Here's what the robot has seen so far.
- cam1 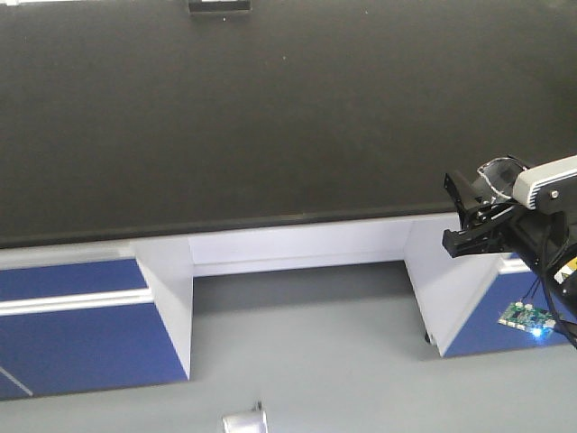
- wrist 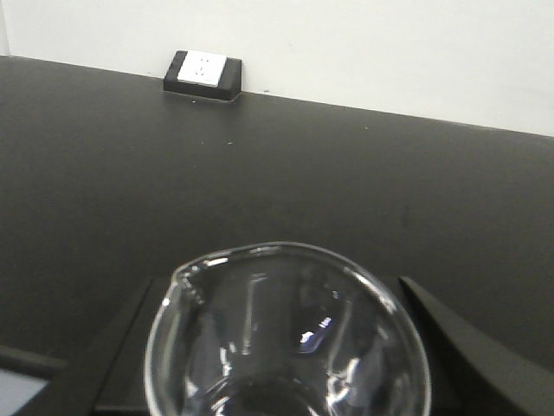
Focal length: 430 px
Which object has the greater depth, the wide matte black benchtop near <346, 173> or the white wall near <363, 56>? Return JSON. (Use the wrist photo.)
{"result": "white wall"}
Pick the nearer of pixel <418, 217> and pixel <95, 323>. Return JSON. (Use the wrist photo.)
{"result": "pixel <95, 323>"}
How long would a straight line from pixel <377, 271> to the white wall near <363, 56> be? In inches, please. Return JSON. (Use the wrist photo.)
{"result_in": 23}
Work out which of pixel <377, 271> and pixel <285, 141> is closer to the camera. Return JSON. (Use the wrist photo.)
{"result": "pixel <377, 271>"}
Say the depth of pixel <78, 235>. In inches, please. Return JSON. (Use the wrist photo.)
{"result_in": 18}
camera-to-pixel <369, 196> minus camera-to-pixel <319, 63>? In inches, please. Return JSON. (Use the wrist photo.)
{"result_in": -13}
